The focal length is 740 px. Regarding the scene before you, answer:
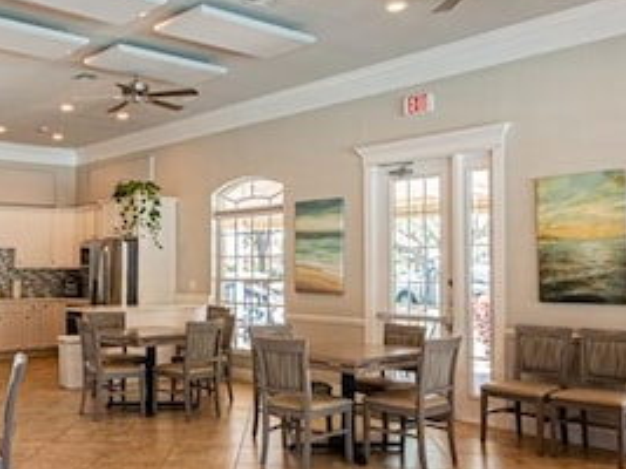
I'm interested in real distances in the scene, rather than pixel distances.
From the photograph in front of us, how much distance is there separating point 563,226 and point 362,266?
6.90 feet

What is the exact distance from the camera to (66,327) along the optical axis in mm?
11516

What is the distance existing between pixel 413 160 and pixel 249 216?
2514 mm

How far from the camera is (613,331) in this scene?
596 centimetres

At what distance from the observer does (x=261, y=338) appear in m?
5.24

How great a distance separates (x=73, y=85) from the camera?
26.0 feet

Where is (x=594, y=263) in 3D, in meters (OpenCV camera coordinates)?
(2.16, 0.26, 6.15)

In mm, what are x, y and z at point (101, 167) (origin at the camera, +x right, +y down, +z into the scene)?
(-3340, -1033, 11533)

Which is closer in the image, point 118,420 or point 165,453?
point 165,453

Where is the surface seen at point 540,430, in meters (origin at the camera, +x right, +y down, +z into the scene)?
(1.68, 1.48, 5.68)

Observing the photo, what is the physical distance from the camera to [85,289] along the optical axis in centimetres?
1182

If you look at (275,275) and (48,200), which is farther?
(48,200)

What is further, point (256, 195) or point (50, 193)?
point (50, 193)

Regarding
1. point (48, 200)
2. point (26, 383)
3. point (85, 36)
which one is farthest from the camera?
point (48, 200)

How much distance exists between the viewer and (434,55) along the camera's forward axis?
282 inches

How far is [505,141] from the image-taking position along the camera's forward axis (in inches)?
264

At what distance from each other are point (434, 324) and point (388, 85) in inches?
93.8

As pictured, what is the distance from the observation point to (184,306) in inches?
363

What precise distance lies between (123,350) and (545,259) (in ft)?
14.5

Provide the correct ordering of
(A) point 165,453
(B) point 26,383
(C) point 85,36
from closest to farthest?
(A) point 165,453, (C) point 85,36, (B) point 26,383

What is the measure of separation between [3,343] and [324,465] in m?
7.71

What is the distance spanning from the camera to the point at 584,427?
18.9 ft

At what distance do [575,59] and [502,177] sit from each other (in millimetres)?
1038
